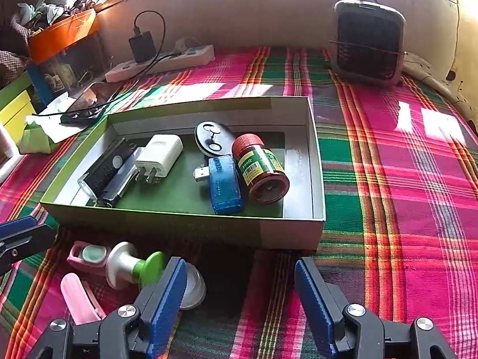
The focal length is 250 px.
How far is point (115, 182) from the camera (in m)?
0.21
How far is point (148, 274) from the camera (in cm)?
13.3
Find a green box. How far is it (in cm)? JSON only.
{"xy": [294, 222], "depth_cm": 13.6}
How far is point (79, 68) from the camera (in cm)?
50.2
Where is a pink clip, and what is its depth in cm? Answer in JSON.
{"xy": [83, 307], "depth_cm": 12.6}
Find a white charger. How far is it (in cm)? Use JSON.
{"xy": [161, 152], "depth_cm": 21.6}
